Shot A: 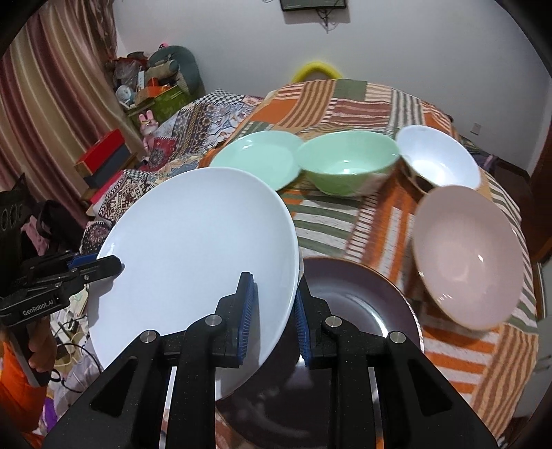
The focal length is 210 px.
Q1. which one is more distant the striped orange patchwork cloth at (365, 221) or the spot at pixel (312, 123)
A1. The spot at pixel (312, 123).

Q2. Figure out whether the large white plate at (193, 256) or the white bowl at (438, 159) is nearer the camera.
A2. It looks like the large white plate is nearer.

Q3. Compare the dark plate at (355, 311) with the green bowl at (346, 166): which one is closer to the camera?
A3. The dark plate, I think.

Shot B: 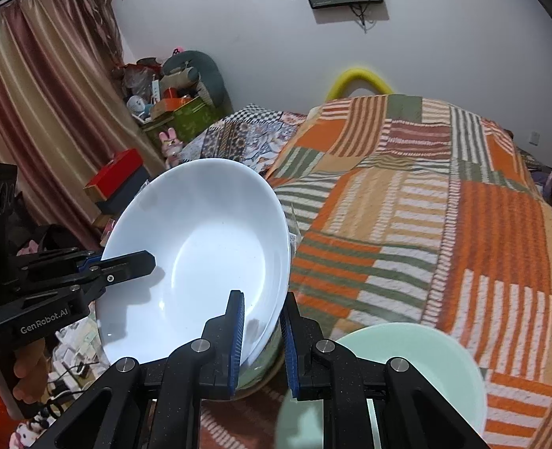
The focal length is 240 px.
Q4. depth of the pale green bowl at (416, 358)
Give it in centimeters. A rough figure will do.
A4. Around 18 centimeters.

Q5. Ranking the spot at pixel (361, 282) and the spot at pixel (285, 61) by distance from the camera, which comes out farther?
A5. The spot at pixel (285, 61) is further away.

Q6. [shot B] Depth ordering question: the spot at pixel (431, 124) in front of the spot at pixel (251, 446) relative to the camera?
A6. No.

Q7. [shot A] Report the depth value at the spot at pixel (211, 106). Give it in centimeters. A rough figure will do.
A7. Around 82 centimeters.

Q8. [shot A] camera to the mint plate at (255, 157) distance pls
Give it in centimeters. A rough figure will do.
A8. 39 centimeters, roughly.

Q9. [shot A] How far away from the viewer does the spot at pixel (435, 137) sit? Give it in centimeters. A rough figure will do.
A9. Estimated at 25 centimeters.

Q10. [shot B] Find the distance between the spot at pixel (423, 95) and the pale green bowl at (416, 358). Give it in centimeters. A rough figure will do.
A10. I get 148 centimeters.

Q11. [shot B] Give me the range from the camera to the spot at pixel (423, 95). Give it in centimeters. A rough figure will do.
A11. 110 centimeters or so.

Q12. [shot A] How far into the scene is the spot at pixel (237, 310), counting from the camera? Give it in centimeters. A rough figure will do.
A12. 9 centimeters.

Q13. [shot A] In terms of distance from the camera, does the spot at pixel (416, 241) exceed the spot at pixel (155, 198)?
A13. No.

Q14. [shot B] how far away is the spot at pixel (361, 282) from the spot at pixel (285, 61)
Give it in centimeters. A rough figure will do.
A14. Straight line: 149 centimeters.

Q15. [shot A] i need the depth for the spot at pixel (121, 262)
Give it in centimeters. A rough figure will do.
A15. It's roughly 16 centimeters from the lens.

